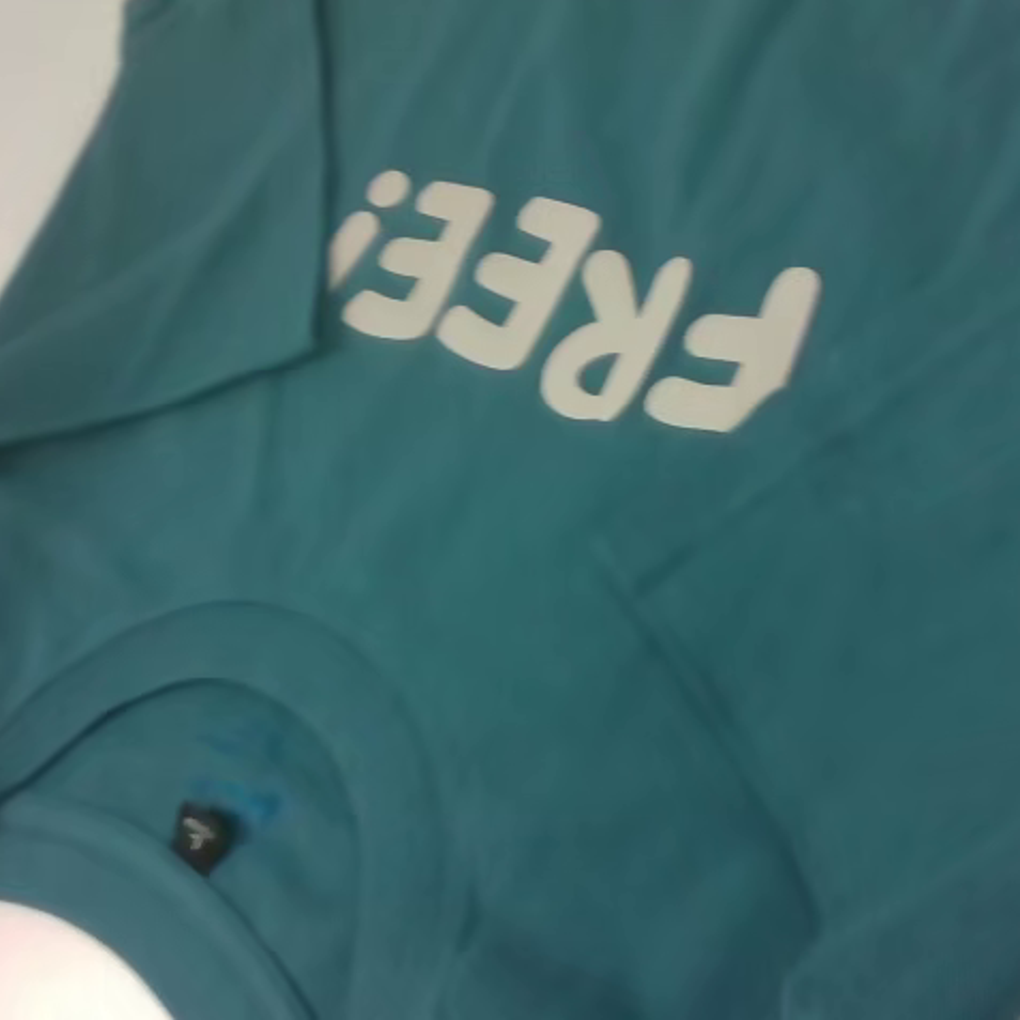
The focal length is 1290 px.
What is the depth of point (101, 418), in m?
0.442
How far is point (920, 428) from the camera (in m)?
0.294
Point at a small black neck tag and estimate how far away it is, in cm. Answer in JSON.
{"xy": [206, 832], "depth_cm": 34.4}
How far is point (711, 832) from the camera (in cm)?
27.7
